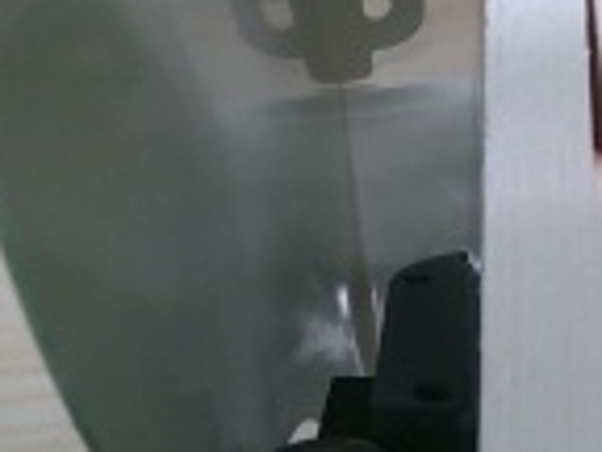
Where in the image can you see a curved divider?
(140, 182)

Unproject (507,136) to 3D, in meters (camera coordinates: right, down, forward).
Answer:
(0.020, -0.009, 0.086)

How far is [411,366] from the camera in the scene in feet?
0.293

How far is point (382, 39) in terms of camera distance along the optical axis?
0.224 m

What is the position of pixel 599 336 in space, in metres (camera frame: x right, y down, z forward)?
(0.025, 0.009, 0.073)

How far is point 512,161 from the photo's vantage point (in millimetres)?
85

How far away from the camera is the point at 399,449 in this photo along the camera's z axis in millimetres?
82

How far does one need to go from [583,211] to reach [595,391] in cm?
1.8

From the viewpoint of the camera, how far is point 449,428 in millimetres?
81

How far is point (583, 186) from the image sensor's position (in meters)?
0.082

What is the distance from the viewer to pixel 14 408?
209mm

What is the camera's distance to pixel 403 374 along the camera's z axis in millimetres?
88
